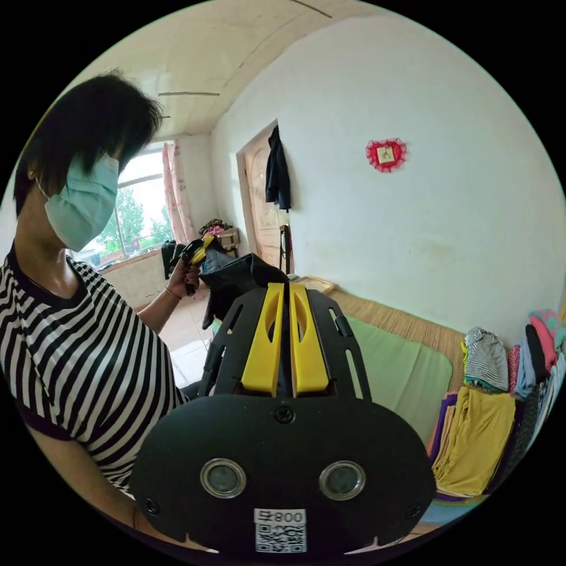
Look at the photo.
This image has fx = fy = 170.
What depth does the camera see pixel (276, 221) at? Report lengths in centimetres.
Maybe 199.9 cm.
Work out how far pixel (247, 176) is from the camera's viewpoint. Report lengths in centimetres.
I'd say 218.5 cm.
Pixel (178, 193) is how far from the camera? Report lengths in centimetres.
Pixel (178, 193) sits about 262.0 cm away.
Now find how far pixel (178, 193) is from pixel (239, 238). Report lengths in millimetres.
Close to 1707 mm.
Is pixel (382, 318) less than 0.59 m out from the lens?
Nope
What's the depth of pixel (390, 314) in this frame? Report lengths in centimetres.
I'd estimate 106.0 cm.
